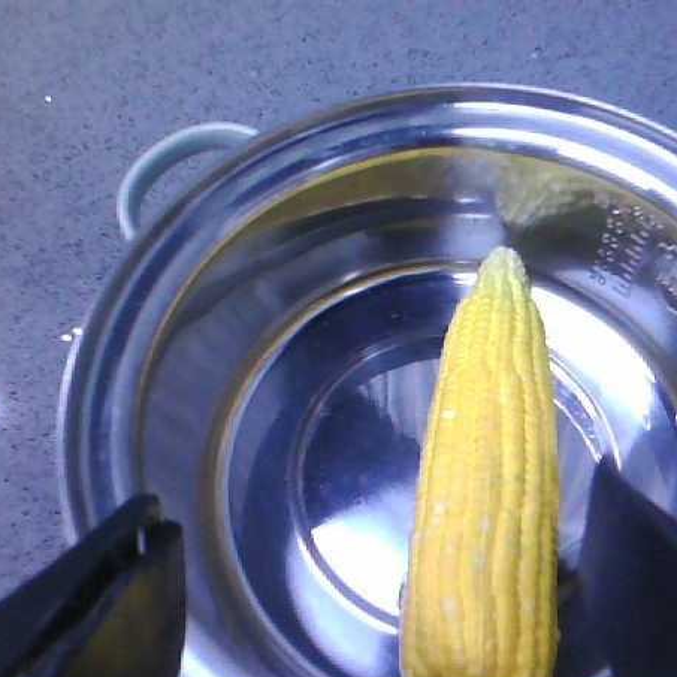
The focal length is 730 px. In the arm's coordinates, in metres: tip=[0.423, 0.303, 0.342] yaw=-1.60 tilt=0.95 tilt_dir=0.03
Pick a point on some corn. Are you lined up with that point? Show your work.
Corn: pixel (478, 620)
Where the gripper would land if it went straight down: (411, 656)
Gap right in the image: about 0.018 m
Gap up in the image: about 0.007 m
Image right, in the arm's axes = (cos(yaw), sin(yaw)) = (cos(-1.60), sin(-1.60)) = (-0.029, -1.000)
Image up, in the arm's axes = (-sin(yaw), cos(yaw)) = (1.000, -0.029)
Move = gap right * image right + gap up * image up = 0.018 * (-0.029, -1.000) + 0.007 * (1.000, -0.029) = (0.006, -0.018) m
Target = tip + move = (0.423, 0.303) + (0.006, -0.018) = (0.429, 0.285) m
Distance to move = sqrt(0.006^2 + (-0.018)^2) = 0.019 m
Lined up (within 0.02 m)? 0.019 < 0.02, so yes
